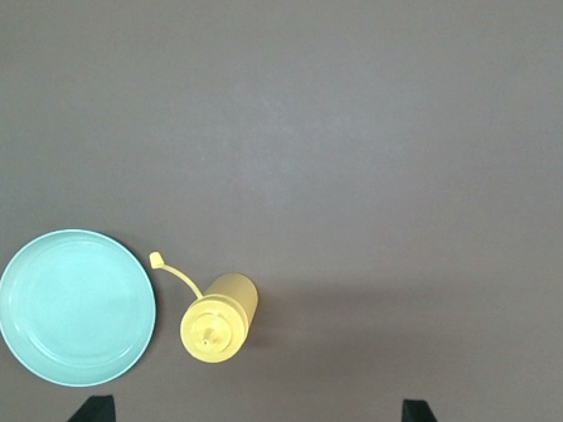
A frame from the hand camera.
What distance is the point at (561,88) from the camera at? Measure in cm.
around 60.4 cm

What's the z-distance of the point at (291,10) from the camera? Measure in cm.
around 61.2 cm

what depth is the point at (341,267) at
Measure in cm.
around 61.6 cm

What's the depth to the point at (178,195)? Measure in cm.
around 62.2 cm

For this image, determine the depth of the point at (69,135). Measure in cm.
around 62.4 cm

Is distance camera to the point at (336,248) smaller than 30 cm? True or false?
false

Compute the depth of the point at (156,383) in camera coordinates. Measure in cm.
around 62.8 cm

